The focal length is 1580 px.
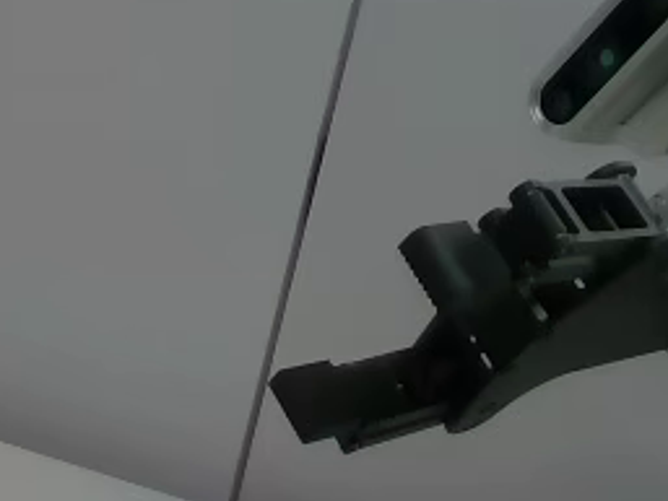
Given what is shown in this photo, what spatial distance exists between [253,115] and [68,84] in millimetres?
108

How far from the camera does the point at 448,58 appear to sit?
2.709 feet

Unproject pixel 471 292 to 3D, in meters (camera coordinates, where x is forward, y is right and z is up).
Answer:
(0.415, 0.036, -0.011)

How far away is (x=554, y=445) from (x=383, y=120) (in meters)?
0.192

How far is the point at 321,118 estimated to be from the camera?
84.3 cm

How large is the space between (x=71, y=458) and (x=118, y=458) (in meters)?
0.028

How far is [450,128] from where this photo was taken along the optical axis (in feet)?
2.715

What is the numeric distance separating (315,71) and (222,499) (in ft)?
0.785

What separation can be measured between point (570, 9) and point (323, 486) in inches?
11.12

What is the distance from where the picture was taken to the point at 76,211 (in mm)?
878

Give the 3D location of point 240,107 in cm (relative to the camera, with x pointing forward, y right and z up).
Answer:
(85.3, -5.0, 7.7)

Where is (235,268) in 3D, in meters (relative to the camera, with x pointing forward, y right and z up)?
(0.859, -0.054, -0.010)

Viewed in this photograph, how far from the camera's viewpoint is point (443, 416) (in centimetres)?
44.2

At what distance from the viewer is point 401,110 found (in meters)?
0.833

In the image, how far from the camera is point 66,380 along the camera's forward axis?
2.901ft

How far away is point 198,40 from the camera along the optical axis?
85.6 cm

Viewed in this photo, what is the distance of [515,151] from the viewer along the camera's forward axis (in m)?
0.821

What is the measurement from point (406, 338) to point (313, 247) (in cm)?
7.0
